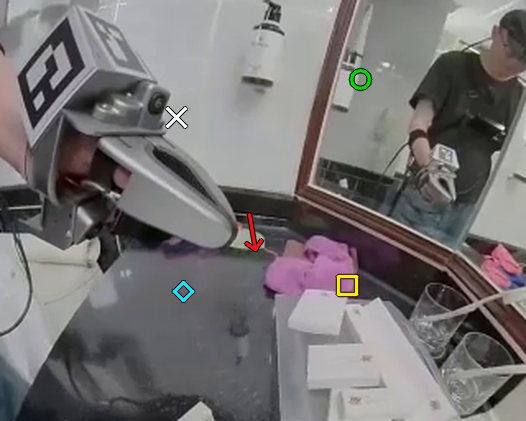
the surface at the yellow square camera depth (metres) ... 0.408
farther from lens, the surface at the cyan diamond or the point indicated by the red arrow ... point indicated by the red arrow
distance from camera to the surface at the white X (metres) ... 0.584
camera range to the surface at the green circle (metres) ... 0.510
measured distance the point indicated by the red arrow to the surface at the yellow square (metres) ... 0.225
